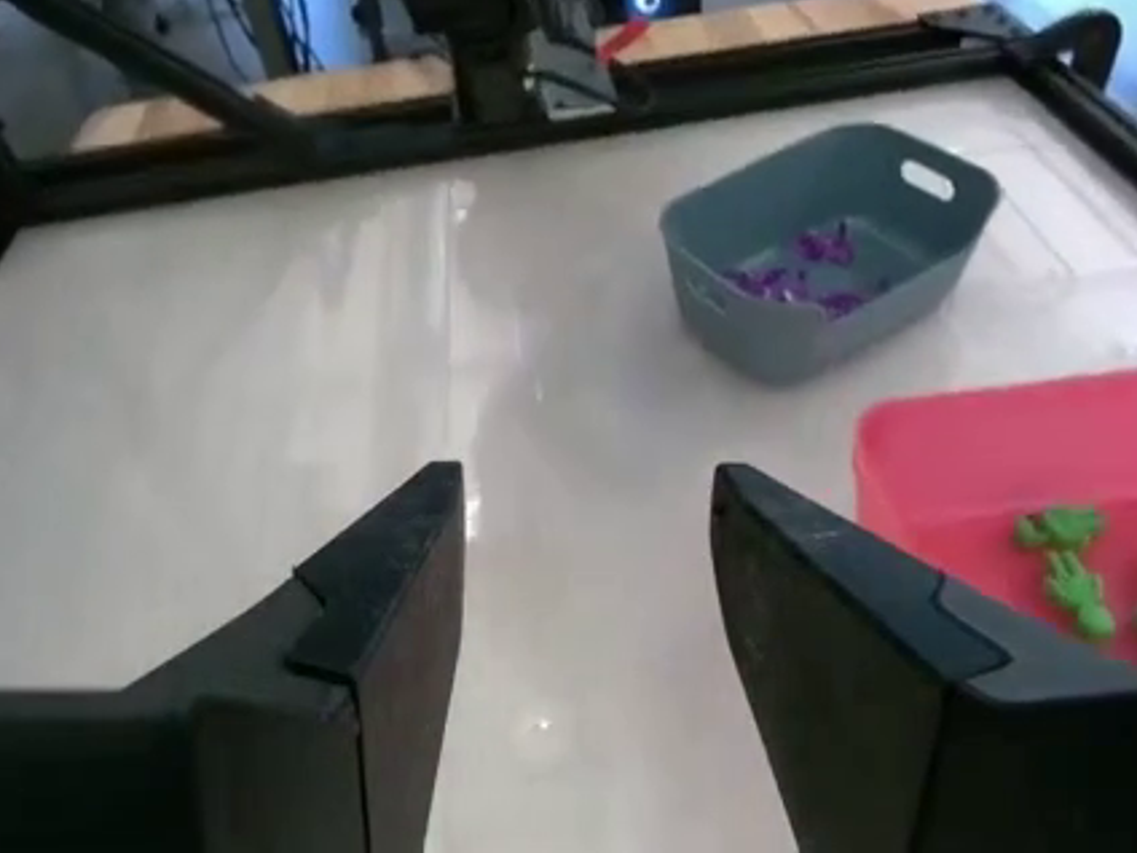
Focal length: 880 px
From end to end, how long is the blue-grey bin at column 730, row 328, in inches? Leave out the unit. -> 6.8
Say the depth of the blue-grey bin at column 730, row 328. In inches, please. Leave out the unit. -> 16.6
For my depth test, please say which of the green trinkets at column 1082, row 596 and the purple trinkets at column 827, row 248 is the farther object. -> purple trinkets
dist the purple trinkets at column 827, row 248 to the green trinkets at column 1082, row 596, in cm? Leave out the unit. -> 22.5
